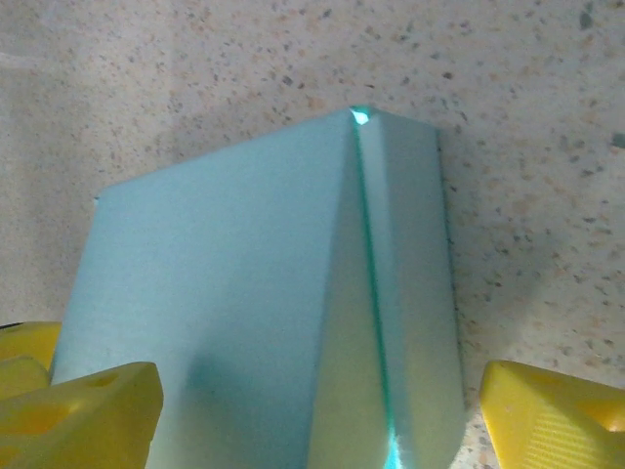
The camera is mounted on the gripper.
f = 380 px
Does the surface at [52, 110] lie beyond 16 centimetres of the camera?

Yes.

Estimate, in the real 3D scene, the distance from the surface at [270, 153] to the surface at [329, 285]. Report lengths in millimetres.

Approx. 43 millimetres.

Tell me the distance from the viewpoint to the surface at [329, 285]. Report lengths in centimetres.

Approx. 8.8 centimetres.

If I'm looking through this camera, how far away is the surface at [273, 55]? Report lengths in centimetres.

Approx. 15.6 centimetres.

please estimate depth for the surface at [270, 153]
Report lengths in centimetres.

Approx. 10.8 centimetres.

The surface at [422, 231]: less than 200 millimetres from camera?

Yes.

